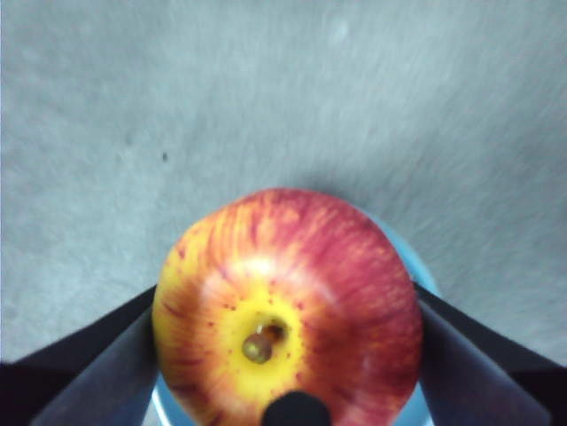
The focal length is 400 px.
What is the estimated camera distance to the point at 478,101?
23.2 cm

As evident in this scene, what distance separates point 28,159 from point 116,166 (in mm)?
54

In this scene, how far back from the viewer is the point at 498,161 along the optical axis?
227mm

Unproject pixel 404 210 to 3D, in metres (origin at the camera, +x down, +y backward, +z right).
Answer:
(-0.001, -0.225, 0.064)

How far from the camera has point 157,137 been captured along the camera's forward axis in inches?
9.36

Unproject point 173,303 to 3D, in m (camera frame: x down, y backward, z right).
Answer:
(0.022, -0.093, -0.027)

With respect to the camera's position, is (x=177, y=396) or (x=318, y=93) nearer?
(x=177, y=396)

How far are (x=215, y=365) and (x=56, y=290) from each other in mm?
181

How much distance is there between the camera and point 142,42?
0.247m

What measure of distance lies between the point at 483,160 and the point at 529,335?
97 millimetres

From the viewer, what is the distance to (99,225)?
9.12 inches

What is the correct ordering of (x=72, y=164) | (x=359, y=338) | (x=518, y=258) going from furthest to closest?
(x=72, y=164), (x=518, y=258), (x=359, y=338)

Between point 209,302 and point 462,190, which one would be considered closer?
point 209,302

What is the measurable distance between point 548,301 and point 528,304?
0.011m

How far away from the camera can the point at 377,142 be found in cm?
23.2

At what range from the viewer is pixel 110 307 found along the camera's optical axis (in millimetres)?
224

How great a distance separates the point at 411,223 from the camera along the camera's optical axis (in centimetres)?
22.4

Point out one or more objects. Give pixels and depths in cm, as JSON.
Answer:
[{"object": "apple", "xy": [285, 309], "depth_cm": 8.7}]
